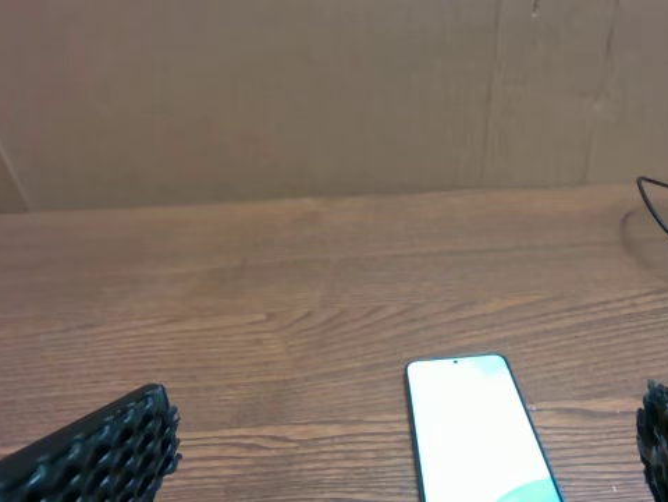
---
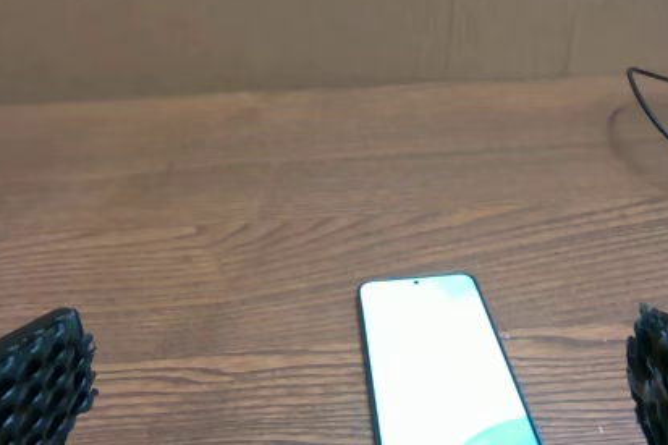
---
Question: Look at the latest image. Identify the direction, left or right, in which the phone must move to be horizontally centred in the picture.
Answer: Left

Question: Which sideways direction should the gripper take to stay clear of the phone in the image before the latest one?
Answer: Left

